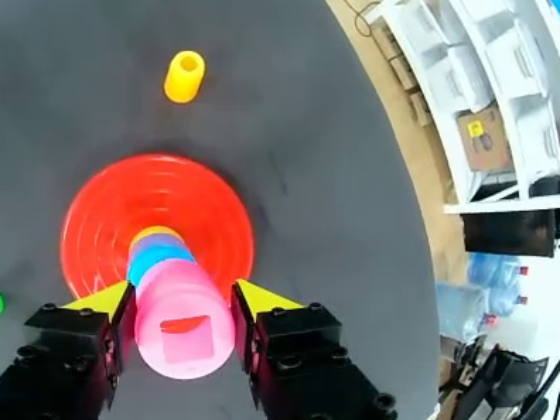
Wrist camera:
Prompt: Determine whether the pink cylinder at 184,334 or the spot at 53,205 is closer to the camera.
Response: The pink cylinder at 184,334

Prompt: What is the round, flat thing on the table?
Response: A red plate

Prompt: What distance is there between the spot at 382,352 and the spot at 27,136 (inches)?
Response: 19.0 inches

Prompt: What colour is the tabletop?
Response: Dark grey

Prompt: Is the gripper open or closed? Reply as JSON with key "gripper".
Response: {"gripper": "open"}

